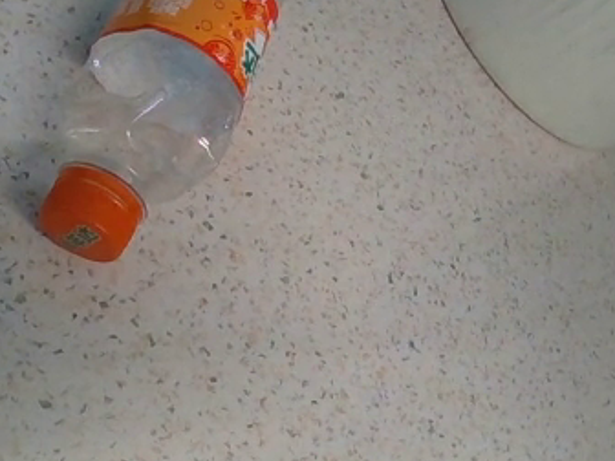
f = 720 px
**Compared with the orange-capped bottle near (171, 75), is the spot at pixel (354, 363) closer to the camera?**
No.

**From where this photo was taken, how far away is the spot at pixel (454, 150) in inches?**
The depth is 16.1 inches.

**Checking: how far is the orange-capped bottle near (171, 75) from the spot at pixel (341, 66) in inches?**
Close to 6.2 inches.

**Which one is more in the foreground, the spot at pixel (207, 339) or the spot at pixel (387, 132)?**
The spot at pixel (207, 339) is nearer the lens.

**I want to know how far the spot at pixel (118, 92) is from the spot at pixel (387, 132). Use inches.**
That's roughly 7.2 inches.

